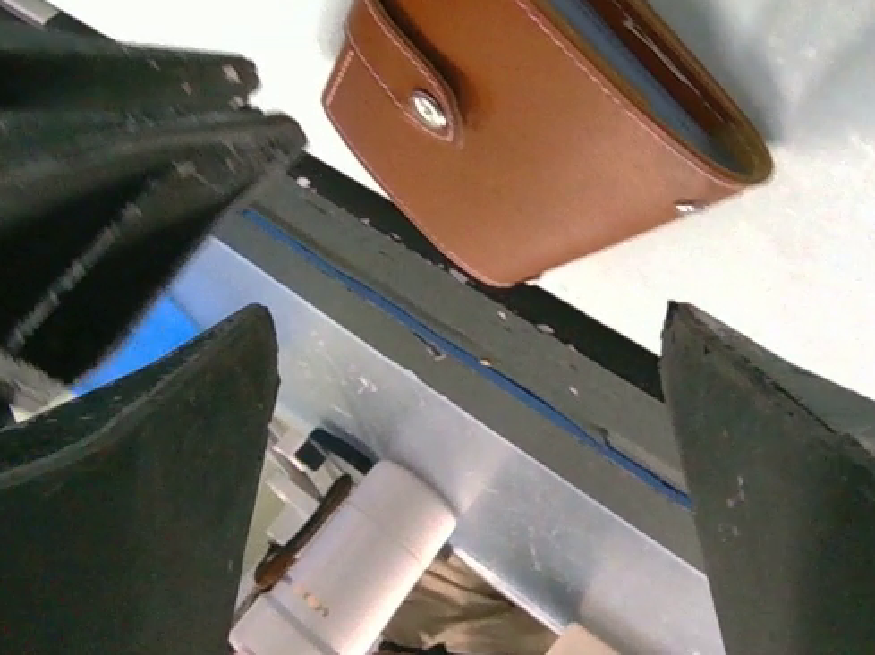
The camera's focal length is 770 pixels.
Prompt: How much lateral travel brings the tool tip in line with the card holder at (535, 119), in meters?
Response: right: 0.014

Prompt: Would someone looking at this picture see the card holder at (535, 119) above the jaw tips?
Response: yes

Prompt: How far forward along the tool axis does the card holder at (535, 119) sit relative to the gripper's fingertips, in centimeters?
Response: 3.5

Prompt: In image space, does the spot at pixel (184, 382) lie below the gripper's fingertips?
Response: yes

